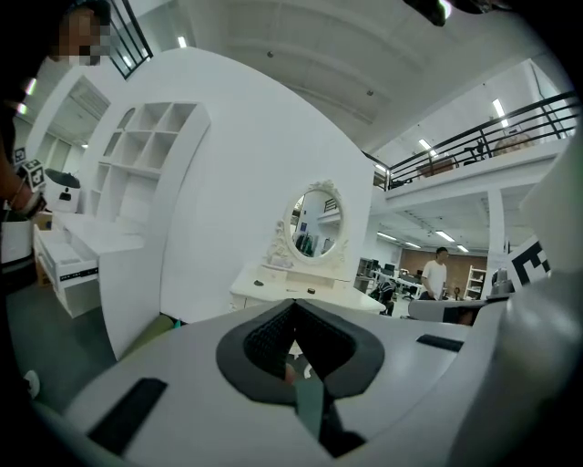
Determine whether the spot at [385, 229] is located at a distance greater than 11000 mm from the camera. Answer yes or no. no
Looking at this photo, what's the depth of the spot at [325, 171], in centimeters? approx. 115.0 cm
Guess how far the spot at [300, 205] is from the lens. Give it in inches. approx. 43.3 in
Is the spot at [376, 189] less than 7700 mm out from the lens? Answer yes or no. yes
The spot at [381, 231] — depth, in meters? approx. 4.878 m
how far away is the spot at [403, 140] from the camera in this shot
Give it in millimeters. approx. 3551 mm
